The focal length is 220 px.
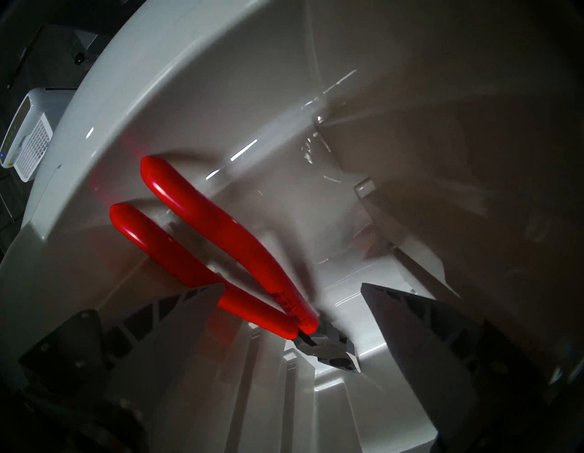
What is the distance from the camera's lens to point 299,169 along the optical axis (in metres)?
0.12

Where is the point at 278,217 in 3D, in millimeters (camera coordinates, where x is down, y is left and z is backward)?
(-6, 7, -133)

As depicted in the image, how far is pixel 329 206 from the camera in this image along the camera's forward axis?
0.13m

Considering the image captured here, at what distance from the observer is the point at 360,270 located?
5.83 inches

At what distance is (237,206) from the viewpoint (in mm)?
133

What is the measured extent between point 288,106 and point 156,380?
0.13 metres

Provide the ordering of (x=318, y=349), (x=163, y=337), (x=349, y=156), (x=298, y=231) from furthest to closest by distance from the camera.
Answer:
(x=318, y=349) → (x=298, y=231) → (x=349, y=156) → (x=163, y=337)

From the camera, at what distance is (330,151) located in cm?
11.8

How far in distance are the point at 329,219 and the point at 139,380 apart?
0.377ft

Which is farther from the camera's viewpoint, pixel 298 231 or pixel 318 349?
pixel 318 349

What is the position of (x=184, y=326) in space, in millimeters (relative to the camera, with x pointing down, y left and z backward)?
(38, 41, -80)

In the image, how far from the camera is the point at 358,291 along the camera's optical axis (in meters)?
0.16

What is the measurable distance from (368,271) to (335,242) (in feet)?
0.11

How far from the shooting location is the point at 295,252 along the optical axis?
0.14 m

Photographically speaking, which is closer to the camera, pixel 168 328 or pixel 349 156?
pixel 168 328

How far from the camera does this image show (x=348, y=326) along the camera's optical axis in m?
0.17

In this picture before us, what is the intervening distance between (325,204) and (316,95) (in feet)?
0.19

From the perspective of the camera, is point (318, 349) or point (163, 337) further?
point (318, 349)

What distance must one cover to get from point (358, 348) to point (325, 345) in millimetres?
38

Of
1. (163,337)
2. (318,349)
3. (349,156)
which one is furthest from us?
(318,349)

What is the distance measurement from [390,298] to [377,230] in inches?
2.08

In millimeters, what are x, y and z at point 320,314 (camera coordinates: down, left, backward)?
(66, -22, -164)

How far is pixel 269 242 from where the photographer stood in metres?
0.14
